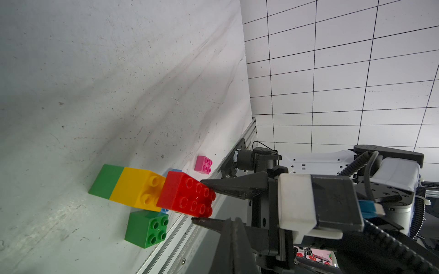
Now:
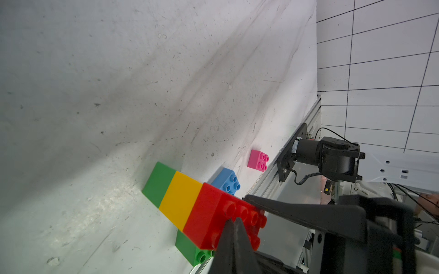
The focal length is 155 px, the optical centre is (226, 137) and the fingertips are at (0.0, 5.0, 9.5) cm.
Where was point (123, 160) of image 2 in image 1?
[80, 152]
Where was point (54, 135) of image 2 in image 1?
[18, 124]
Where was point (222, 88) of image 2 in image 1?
[171, 102]
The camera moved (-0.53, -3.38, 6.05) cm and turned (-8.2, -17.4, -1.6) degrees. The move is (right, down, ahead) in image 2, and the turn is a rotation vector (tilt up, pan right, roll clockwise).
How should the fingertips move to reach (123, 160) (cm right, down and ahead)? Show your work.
In image 1: (80, 152)
Lens distortion: small
Corrected for the turn = (80, 152) rotated by (8.2, 17.4, 1.6) degrees = (151, 126)
Shift in y = 126 − 160 = -34 px
Pixels from centre = 126 − 137 = -11 px
Depth = (focal length × move down − pixels from centre × move ahead) / shift = (155 × (-3.38) − (-11) × 6.05) / (-34) = (-523.9 − (-66.55)) / (-34) = -457.35 / (-34) = 13.5 cm
Right of the camera ≈ -9.1 cm
Down from the camera ≈ 1.9 cm
Offset = (right, down, depth) − fingertips = (-9.1, 1.9, 13.5) − (0.0, 5.0, 9.5) = (-9.1, -3.1, 4.0) cm
Would closing now pinch that exact spot? no
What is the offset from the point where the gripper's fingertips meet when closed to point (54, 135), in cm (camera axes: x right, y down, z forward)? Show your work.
In image 1: (18, 124)
Lens distortion: small
Corrected for the turn = (18, 124) rotated by (8.2, 17.4, 1.6) degrees = (112, 104)
Shift in x = 112 − 54 = 58 px
Pixels from centre = 112 − 226 = -114 px
Depth = (focal length × move right − pixels from centre × move ahead) / shift = (155 × (-0.53) − (-114) × 6.05) / 58 = (-82.15 − (-689.7)) / 58 = 607.55 / 58 = 10.5 cm
Right of the camera = (x − centre x) × depth / focal length = (54 − 226) × 10.5 / 155 = -11.7 cm
Down from the camera = (y − centre y) × depth / focal length = (135 − 137) × 10.5 / 155 = -0.1 cm
Offset = (right, down, depth) − fingertips = (-11.7, -0.1, 10.5) − (0.0, 5.0, 9.5) = (-11.7, -5.1, 1.0) cm
Would closing now pinch that exact spot? no
